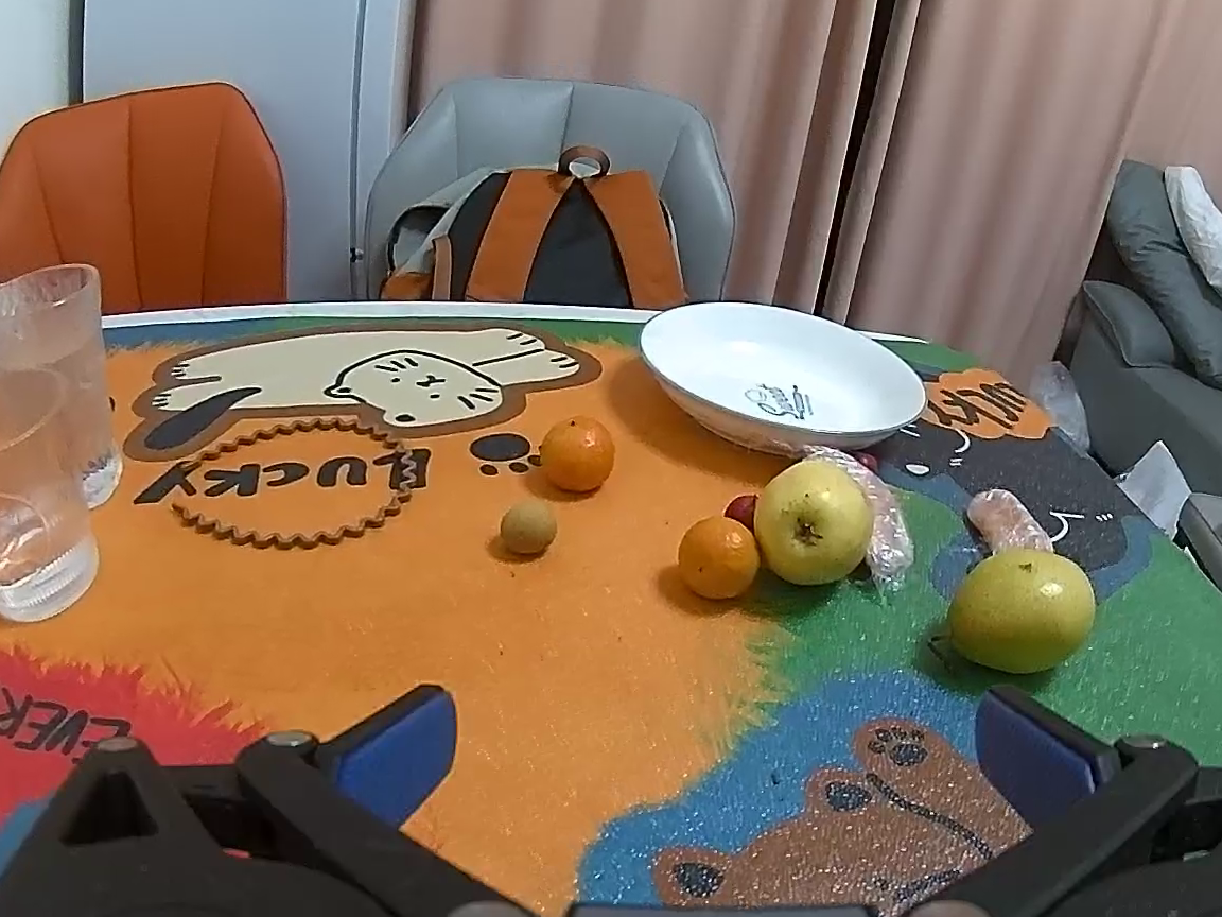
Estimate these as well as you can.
Width-wise, the small orange located at (718, 550) comes in at 4 cm.
Along the camera's viewing axis, the round yellow pear located at (1025, 603) is 35 cm out.
The direct distance between the small orange located at (718, 550) and the round yellow pear located at (1025, 603) works out to 15 cm.
